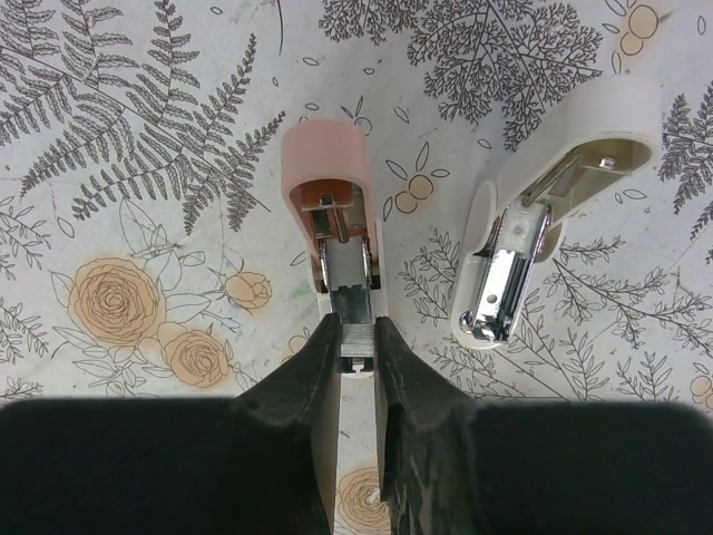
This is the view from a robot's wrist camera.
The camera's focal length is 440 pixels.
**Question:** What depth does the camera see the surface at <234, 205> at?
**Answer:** 17.1 cm

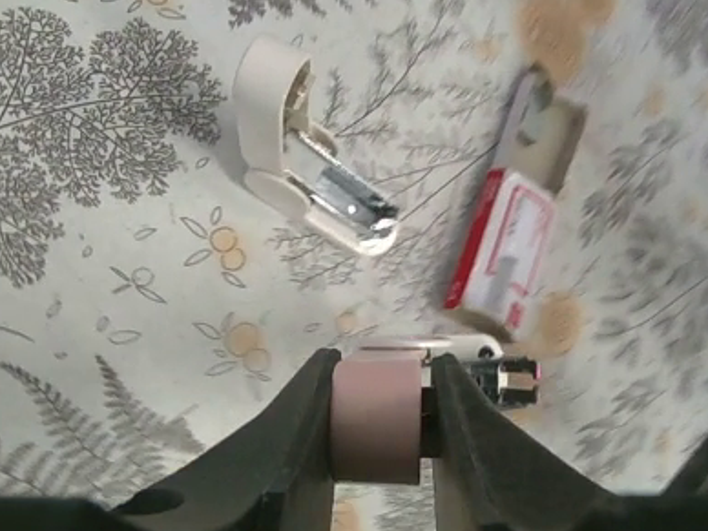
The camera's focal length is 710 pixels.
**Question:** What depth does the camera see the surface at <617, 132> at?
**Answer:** 36.3 cm

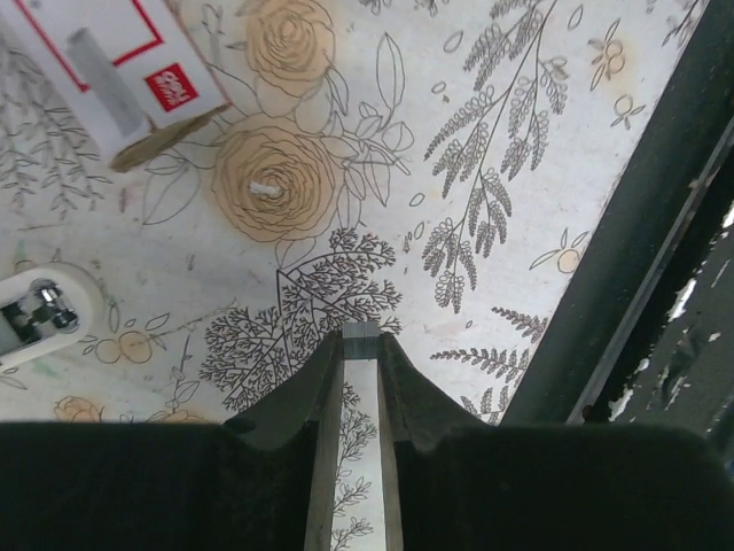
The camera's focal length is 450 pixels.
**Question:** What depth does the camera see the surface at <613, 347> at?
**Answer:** 17.5 cm

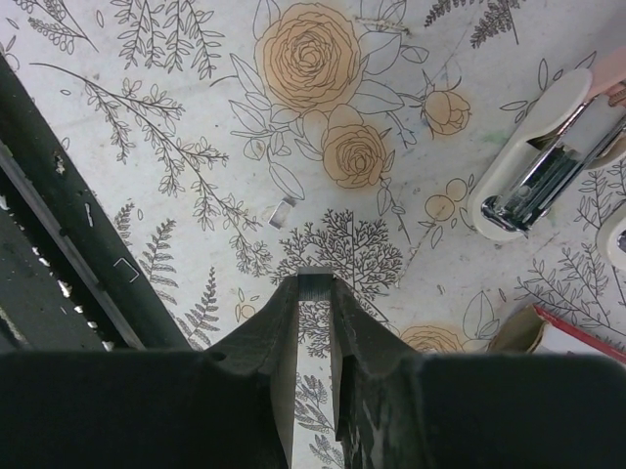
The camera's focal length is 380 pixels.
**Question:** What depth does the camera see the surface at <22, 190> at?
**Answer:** 18.6 cm

